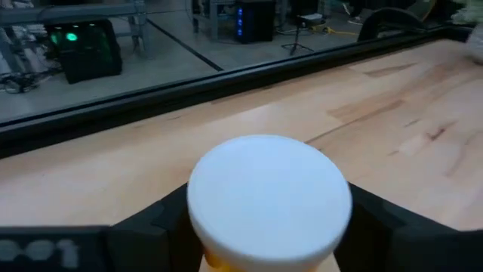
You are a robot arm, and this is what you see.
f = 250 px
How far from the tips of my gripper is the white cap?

about 4.6 cm

